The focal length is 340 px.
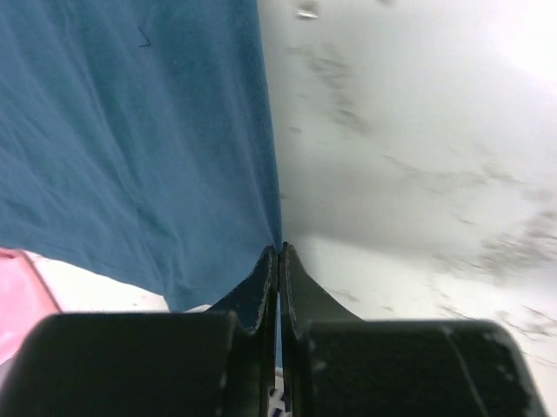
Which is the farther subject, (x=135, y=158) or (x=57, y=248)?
(x=57, y=248)

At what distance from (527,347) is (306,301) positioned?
0.141m

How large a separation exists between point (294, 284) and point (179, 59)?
10.7 centimetres

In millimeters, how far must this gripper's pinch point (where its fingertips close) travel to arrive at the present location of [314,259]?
38

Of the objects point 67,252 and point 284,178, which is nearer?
point 284,178

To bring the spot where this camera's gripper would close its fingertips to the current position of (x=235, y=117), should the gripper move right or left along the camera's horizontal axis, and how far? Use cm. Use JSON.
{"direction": "left", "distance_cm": 1.9}

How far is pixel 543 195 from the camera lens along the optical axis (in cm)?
12.0

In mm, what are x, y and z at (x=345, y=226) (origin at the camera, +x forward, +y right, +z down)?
(162, 29, 8)

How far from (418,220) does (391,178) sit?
2.3 centimetres

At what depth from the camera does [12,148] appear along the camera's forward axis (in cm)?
22.9

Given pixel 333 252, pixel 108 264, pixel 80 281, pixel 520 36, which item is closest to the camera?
pixel 520 36

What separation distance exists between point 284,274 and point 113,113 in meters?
0.130

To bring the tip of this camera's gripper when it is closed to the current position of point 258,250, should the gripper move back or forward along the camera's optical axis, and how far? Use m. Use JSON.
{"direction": "forward", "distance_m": 0.035}

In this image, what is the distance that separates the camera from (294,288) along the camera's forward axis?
0.309ft

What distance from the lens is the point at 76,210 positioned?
239 mm

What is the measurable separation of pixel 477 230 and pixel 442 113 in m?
0.052

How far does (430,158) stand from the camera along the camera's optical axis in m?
0.128

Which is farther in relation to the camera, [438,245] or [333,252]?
[333,252]

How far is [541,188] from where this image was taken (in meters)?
0.119

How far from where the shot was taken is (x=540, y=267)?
0.135 m

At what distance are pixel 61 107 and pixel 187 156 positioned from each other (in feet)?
0.279

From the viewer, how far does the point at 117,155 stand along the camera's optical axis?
0.190 m

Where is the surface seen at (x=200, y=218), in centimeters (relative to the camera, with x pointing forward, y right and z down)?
(18.9, -4.6, 0.5)

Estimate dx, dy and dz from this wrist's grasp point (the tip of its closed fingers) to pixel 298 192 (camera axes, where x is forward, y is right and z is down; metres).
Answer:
(0.012, 0.009, -0.027)

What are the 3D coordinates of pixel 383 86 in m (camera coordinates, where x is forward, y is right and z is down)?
(0.120, 0.035, -0.044)

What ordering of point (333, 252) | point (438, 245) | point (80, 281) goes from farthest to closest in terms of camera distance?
point (80, 281), point (333, 252), point (438, 245)

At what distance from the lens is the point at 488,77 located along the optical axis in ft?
0.349
